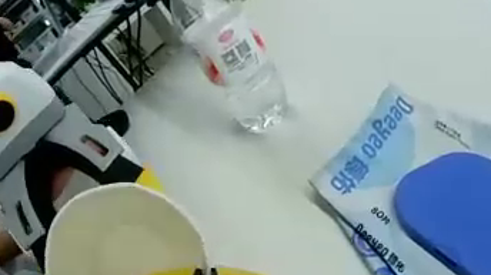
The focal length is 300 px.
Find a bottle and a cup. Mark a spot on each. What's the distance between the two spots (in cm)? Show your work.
Bottle: at (211, 20), depth ≈ 21.1 cm
Cup: at (120, 234), depth ≈ 13.3 cm
Gap in the image plane ≈ 13.9 cm
Depth gap = 21.1 − 13.3 = 7.8 cm
Distance = √(gap in the image plane² + depth gap²) = √(13.9² + 7.8²) = 15.9 cm
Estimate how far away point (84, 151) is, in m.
0.186
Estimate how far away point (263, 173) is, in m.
0.246
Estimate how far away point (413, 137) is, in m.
0.173
